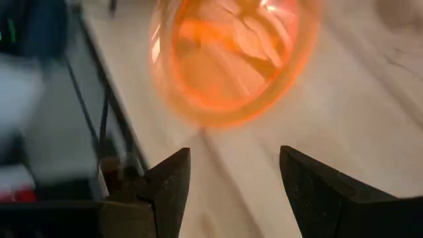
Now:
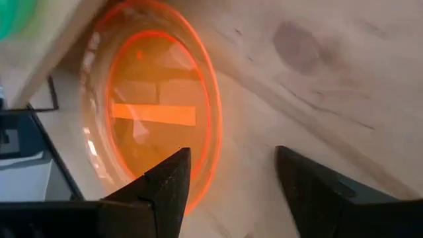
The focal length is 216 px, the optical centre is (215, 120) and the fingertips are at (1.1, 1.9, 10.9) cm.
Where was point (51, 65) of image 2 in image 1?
out of view
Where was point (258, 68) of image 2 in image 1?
[353, 18]
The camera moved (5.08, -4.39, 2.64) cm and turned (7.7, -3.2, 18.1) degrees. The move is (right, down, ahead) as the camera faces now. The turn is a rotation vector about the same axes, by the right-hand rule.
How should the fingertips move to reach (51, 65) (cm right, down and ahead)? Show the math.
In image 1: out of view, so can't triangulate
Depth by eye ≈ 16.9 cm
Right of the camera ≈ -13.1 cm
Down from the camera ≈ -4.3 cm
From the fingertips = (right, down, depth) − fingertips = (-13.1, -4.3, 16.9) − (1.1, 1.9, 10.9) = (-14.2, -6.2, 6.0) cm
Would the fingertips close on that exact spot? no
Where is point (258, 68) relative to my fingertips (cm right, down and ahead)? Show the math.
In image 1: (353, 18)
Lens distortion: small
Without the rotation = (353, 18) rotated by (-7.7, 3.2, -18.1) degrees = (327, 11)
Disparity in x = 327 − 258 = 69 px
Pixels from centre = 327 − 215 = 112 px
Depth = (focal length × move right − pixels from centre × move ahead) ÷ disparity = (216 × 5.08 − 112 × 2.64) ÷ 69 = (1097.28 − 295.68) ÷ 69 = 801.6 ÷ 69 = 11.6 cm
Right of the camera = (x − centre x) × depth ÷ focal length = (258 − 215) × 11.6 ÷ 216 = 2.3 cm
Down from the camera = (y − centre y) × depth ÷ focal length = (68 − 120) × 11.6 ÷ 216 = -2.8 cm
From the fingertips = (right, down, depth) − fingertips = (2.3, -2.8, 11.6) − (1.1, 1.9, 10.9) = (1.2, -4.7, 0.7) cm
Would the fingertips close on that exact spot? no
